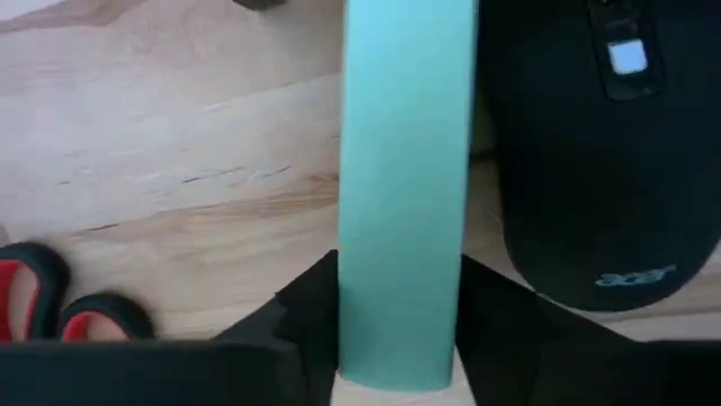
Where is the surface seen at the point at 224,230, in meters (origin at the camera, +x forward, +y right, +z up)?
(0.145, -0.055, -0.010)

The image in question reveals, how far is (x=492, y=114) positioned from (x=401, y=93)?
34mm

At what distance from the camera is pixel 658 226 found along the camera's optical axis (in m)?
0.10

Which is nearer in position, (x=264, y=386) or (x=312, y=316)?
(x=264, y=386)

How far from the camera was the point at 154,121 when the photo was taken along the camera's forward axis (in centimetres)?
13.4

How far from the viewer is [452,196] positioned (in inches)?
3.29

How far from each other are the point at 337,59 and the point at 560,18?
0.217ft

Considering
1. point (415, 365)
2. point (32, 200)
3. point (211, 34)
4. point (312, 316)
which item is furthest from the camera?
point (32, 200)

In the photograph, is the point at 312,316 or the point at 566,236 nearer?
the point at 312,316

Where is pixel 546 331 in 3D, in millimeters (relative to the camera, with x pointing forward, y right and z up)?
(61, 31, -21)

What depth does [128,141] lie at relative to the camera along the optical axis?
137mm

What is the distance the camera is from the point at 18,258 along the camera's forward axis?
151mm

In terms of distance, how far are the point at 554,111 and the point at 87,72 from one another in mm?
155

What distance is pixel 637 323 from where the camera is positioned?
0.14m

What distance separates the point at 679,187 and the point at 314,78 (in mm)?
111

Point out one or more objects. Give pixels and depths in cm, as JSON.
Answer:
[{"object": "black mouse", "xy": [596, 169], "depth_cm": 9.5}]

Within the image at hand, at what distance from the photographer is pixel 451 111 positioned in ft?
0.27

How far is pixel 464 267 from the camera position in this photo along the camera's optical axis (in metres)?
0.09
